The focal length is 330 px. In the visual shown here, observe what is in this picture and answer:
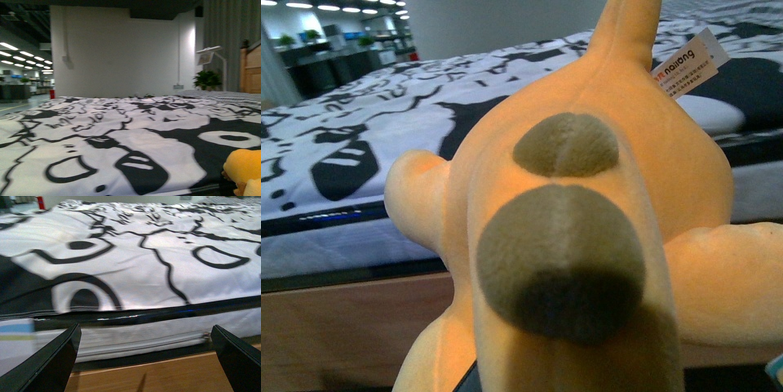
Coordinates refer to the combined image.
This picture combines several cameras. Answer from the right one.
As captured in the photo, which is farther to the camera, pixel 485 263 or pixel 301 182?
pixel 301 182

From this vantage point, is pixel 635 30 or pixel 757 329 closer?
pixel 757 329

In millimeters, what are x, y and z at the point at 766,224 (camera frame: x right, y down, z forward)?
(78, 8, 102)

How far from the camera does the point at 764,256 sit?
0.092 meters

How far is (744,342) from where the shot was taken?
0.093 m

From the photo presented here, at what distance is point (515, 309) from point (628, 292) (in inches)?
0.98

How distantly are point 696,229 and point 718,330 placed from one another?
0.108ft

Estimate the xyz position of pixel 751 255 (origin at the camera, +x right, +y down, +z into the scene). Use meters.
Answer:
(0.066, 0.016, 0.093)

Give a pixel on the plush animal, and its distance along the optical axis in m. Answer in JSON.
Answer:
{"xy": [579, 246], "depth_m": 0.070}

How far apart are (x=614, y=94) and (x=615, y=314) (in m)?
0.088

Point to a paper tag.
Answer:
(689, 66)

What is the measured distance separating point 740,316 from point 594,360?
5.0 cm

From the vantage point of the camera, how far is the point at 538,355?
0.231 feet

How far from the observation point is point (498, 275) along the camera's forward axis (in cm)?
7.3

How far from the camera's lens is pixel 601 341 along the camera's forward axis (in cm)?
6.9

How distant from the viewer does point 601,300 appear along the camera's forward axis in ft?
0.223

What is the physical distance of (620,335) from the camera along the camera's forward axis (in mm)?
70

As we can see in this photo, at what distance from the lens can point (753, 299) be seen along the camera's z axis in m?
0.089

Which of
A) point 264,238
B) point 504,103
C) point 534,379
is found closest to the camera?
point 534,379
